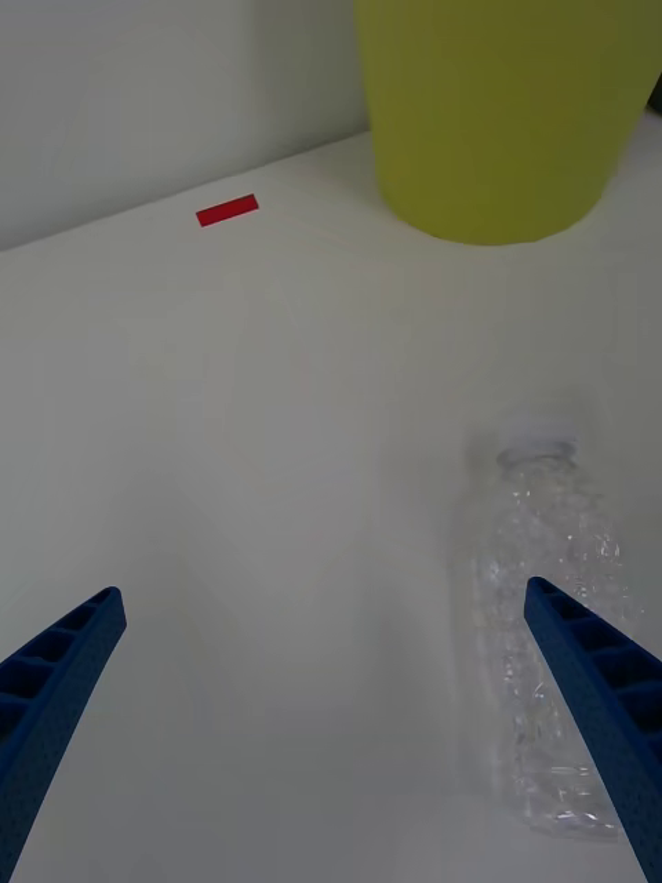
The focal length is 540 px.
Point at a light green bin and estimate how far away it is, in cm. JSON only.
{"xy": [504, 126], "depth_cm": 28.1}
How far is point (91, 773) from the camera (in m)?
0.226
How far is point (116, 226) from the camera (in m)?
0.408
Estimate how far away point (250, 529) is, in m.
0.276
